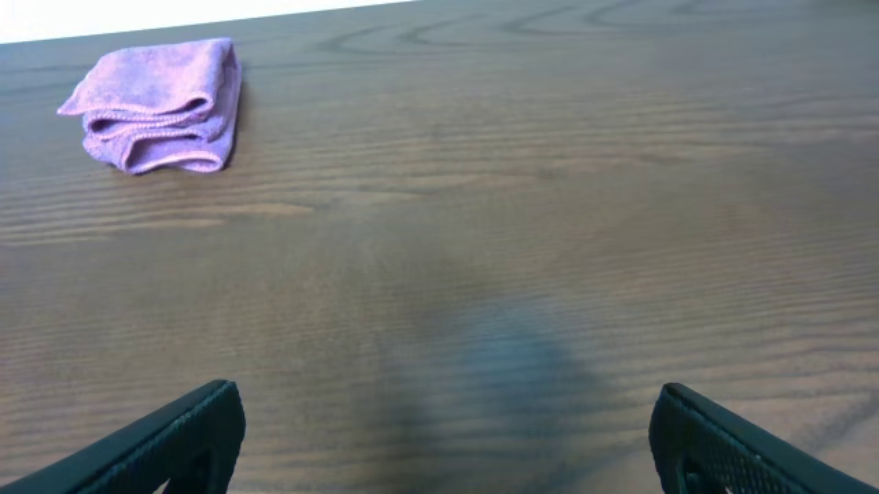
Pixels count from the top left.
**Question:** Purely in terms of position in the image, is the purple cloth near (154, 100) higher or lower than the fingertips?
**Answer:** higher

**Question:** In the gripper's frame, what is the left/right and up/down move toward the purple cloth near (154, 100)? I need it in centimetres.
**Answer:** left by 21.5 cm and up by 2.6 cm

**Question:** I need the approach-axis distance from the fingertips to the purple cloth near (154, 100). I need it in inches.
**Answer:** about 10.8 in

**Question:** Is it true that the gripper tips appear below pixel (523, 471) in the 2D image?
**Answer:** no

